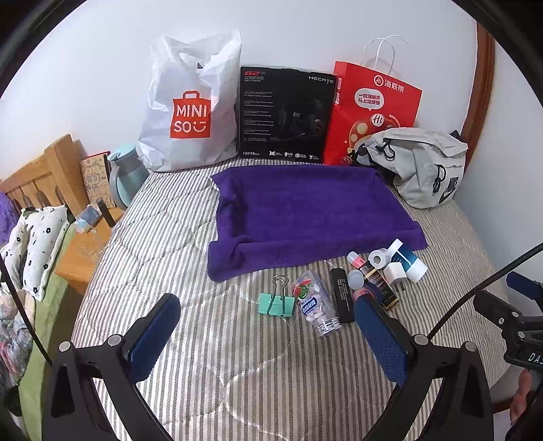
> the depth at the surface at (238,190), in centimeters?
About 36.4 cm from the camera.
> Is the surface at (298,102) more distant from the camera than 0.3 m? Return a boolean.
True
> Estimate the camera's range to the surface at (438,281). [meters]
0.275 m.
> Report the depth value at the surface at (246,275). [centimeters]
About 28.0 cm from the camera.
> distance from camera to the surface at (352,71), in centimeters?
Depth: 30.6 cm.
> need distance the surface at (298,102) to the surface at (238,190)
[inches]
I get 9.6 in.
